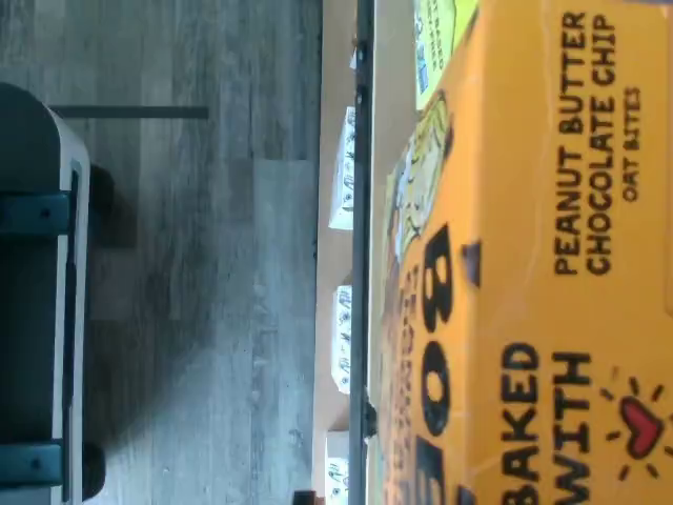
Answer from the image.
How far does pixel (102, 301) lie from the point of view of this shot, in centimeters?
Maybe 95.0 centimeters.
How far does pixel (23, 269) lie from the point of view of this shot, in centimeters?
Maybe 62.8 centimeters.
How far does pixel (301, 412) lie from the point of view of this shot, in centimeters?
Maybe 94.9 centimeters.
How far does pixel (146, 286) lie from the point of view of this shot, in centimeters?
Maybe 95.6 centimeters.
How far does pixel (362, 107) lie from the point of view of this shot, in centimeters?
Maybe 28.2 centimeters.
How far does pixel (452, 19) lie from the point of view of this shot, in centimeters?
Maybe 21.2 centimeters.
